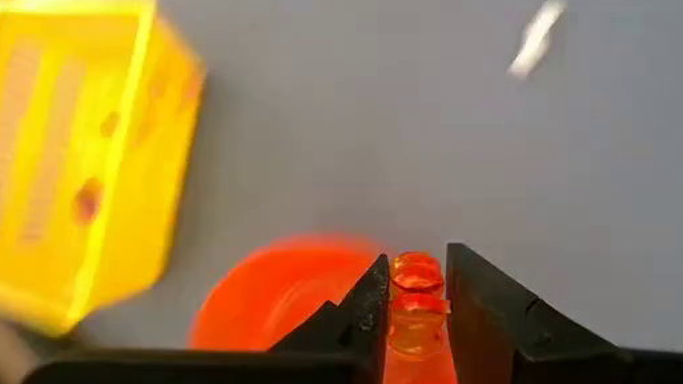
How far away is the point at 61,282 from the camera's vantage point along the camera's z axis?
9.92 inches

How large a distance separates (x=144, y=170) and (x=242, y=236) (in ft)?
0.197

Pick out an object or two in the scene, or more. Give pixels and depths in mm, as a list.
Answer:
- small orange trinket (416,300): 97 mm

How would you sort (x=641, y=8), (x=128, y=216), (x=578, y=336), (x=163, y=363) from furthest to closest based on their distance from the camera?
1. (x=128, y=216)
2. (x=641, y=8)
3. (x=578, y=336)
4. (x=163, y=363)

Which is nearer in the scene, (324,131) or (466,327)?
(466,327)

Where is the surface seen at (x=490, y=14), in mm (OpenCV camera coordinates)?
(71, -85, 201)

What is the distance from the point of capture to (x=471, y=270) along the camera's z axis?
8.8 centimetres

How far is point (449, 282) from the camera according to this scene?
0.086 metres

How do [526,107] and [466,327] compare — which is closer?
[466,327]

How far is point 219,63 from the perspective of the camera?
25.6cm

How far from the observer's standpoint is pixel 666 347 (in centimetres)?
16.2

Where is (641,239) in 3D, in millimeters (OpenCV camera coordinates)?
(123, 19, 170)

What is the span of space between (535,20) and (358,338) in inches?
7.32

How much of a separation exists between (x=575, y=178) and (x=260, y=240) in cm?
15.7

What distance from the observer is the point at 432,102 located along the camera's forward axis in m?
0.207

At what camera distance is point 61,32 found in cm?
23.9

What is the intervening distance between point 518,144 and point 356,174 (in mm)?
78

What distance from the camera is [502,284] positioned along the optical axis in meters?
0.081
